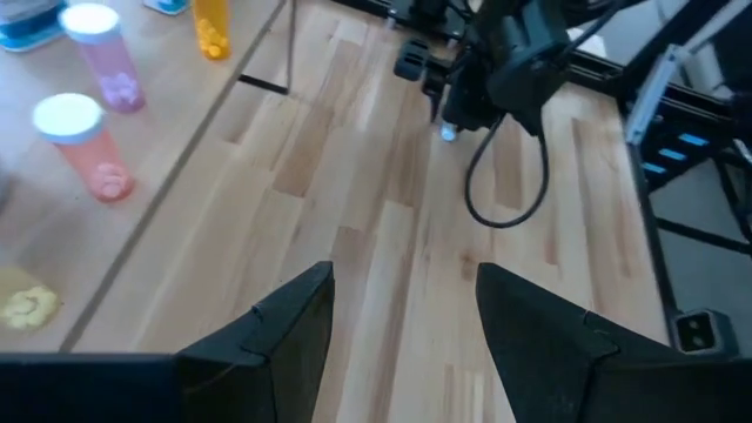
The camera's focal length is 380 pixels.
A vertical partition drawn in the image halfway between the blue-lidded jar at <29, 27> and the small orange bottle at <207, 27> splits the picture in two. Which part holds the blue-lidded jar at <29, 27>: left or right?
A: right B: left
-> B
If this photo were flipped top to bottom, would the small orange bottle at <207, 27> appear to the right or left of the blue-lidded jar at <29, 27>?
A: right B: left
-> A
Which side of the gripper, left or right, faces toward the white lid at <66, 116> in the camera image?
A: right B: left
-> B
